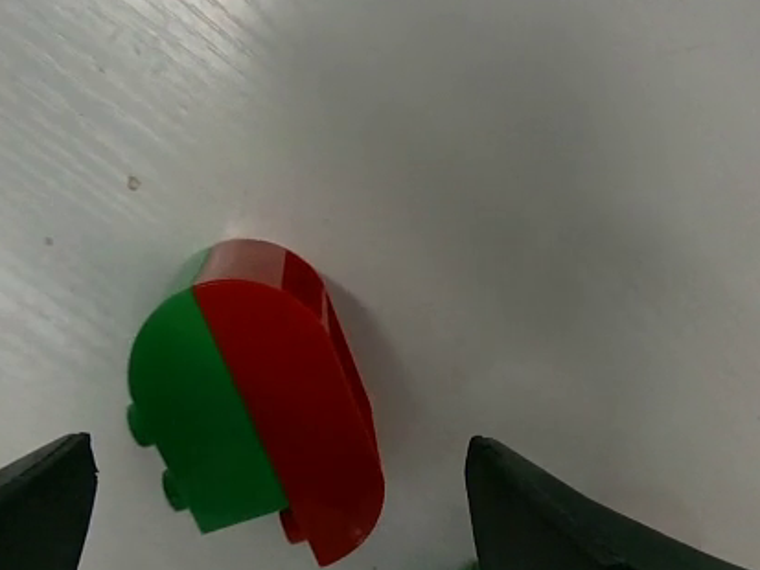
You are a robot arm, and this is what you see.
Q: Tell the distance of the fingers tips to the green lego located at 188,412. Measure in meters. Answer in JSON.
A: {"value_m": 0.025}
